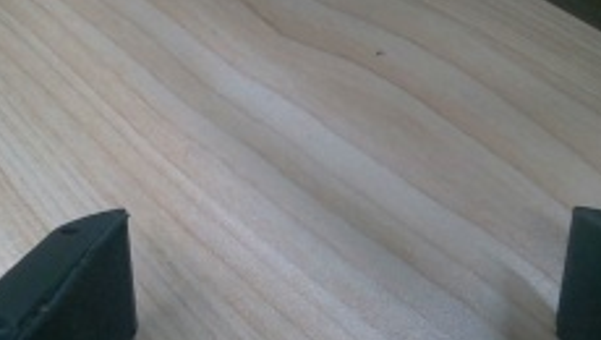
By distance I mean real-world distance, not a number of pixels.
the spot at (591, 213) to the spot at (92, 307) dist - 0.063 m
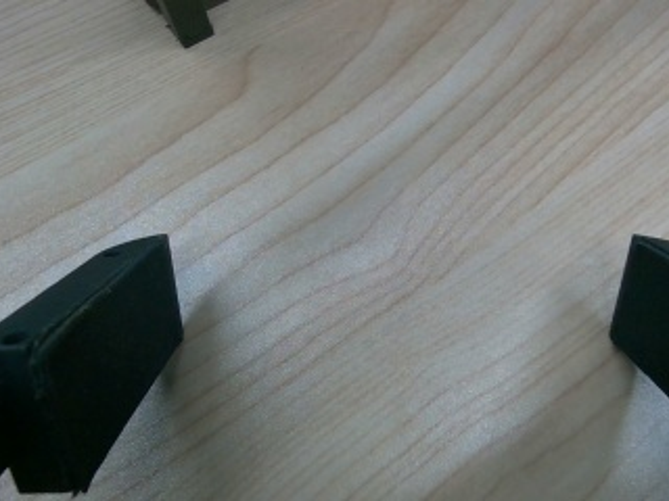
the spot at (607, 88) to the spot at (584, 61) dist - 0.012 m
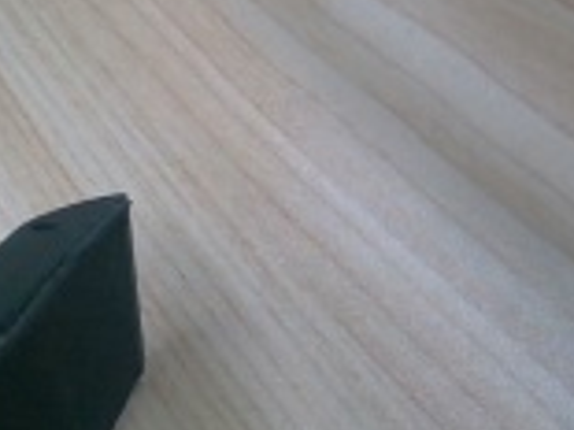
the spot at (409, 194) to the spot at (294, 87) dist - 0.022 m
